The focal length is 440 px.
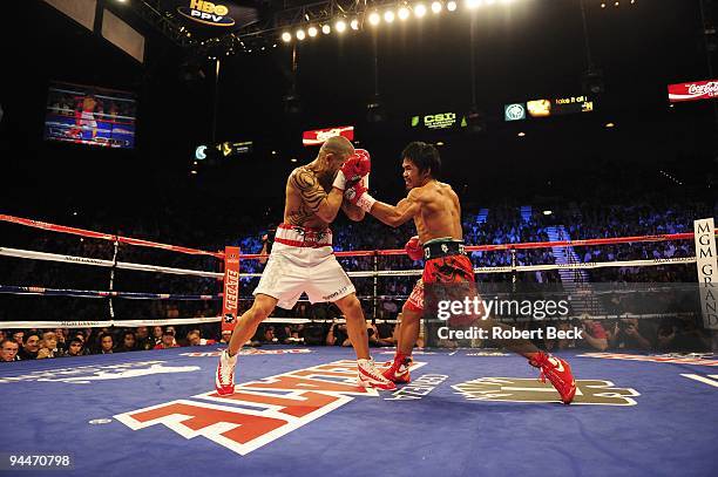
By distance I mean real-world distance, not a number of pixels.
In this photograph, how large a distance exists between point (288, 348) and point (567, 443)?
3916 mm

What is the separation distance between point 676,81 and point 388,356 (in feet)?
39.1

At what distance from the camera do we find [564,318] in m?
5.77

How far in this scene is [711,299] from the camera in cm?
405

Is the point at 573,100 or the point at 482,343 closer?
the point at 482,343

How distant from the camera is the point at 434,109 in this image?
13.0 m

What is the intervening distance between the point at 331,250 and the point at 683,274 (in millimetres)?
7008

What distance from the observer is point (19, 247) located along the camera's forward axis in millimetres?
10156

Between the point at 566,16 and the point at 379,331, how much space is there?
8341 millimetres

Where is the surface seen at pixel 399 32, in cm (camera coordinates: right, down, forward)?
(93, -475, 1003)

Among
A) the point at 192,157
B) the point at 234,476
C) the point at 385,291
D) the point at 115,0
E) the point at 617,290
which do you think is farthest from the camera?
the point at 192,157

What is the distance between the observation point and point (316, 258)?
235cm

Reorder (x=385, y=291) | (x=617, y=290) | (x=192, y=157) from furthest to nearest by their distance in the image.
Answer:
(x=192, y=157) > (x=385, y=291) > (x=617, y=290)

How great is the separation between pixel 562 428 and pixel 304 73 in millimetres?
12200

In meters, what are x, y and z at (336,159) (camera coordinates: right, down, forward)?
(-0.12, -0.43, 2.37)

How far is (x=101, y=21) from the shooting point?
7781mm

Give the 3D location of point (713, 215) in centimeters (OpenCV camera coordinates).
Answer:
(955, -63, 1173)

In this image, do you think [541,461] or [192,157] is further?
[192,157]

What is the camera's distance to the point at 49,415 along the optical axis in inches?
62.8

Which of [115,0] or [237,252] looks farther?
[115,0]

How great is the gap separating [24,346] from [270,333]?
8.65 feet

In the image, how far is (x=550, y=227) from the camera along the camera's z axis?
1358cm

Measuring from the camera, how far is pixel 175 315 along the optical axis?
5973 millimetres
